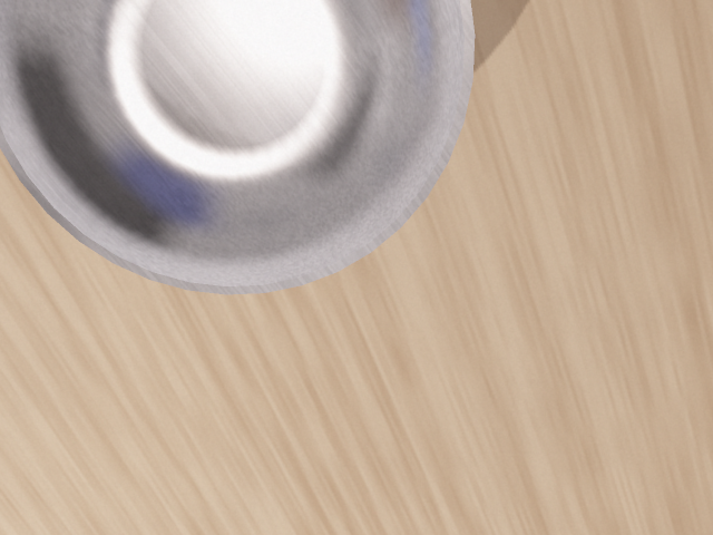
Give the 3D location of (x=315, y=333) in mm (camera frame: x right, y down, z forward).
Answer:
(-16, 26, 275)

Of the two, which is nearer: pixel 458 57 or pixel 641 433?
pixel 458 57

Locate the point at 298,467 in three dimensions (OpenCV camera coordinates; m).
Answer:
(-0.025, 0.085, 0.300)

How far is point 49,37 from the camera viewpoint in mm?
213

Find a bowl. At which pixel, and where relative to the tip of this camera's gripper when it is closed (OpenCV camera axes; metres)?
(225, 126), offset (-0.039, -0.077, 0.147)

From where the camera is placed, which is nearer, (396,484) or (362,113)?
(362,113)

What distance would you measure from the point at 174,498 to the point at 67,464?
4.7 centimetres

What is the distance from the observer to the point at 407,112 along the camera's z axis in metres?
0.227

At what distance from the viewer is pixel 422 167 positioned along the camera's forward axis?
0.729 feet

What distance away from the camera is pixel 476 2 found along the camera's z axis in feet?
0.753

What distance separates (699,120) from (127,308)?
0.217 metres

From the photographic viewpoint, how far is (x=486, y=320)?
0.907 ft

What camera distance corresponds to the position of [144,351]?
274 mm

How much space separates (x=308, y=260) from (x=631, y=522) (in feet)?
0.659

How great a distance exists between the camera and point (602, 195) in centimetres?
25.8

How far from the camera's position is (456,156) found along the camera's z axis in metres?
0.250

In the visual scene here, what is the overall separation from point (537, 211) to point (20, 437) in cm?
22.6
